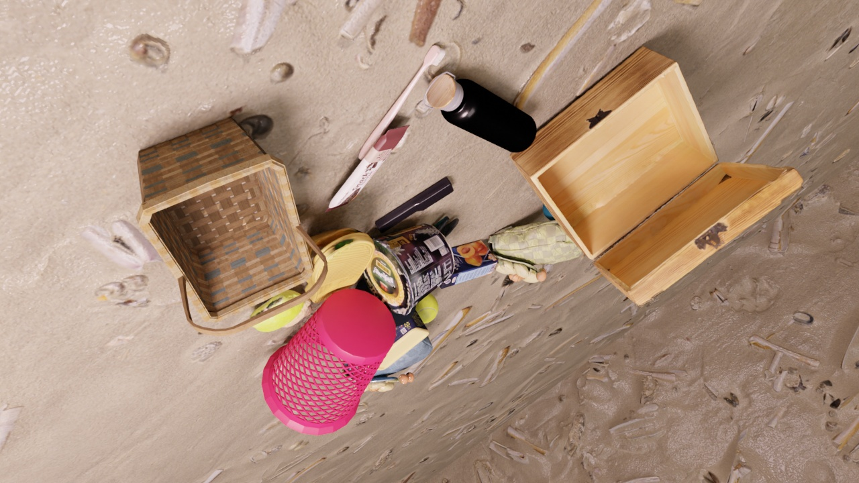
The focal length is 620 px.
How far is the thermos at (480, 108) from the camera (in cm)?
83.4
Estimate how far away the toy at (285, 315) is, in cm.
100.2
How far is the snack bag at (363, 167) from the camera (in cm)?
82.7
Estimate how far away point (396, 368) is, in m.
1.262
